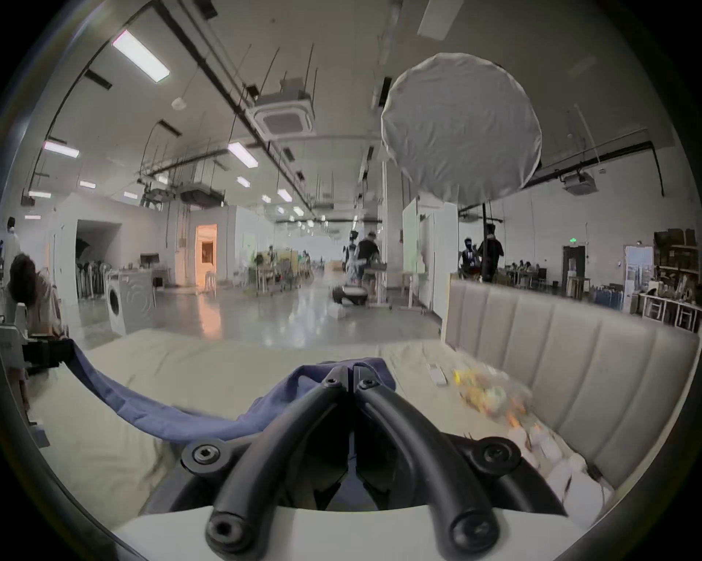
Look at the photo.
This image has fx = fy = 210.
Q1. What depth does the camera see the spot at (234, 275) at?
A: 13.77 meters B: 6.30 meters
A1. B

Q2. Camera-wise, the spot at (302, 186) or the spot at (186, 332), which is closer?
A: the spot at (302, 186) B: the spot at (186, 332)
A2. B

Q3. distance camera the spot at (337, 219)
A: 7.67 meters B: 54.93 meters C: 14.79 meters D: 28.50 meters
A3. A

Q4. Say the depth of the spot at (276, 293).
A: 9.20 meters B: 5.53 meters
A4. B

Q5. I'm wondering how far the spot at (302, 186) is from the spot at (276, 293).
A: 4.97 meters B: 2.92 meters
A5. A

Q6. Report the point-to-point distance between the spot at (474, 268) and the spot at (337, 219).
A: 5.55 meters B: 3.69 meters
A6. A

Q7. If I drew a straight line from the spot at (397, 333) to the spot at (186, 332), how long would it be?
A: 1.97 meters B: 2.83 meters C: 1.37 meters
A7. B

